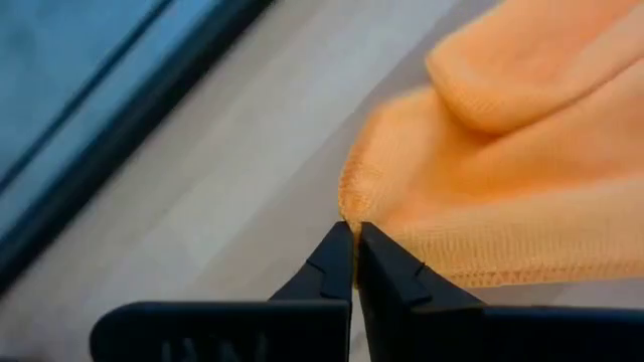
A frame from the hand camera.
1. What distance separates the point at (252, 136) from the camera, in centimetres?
20.3 cm
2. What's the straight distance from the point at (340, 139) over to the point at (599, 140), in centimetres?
11.9 cm
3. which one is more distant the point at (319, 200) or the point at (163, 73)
The point at (163, 73)
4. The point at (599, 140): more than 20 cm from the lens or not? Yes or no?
No
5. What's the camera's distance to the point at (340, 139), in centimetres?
18.8 cm
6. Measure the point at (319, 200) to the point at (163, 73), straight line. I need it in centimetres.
13.6 cm
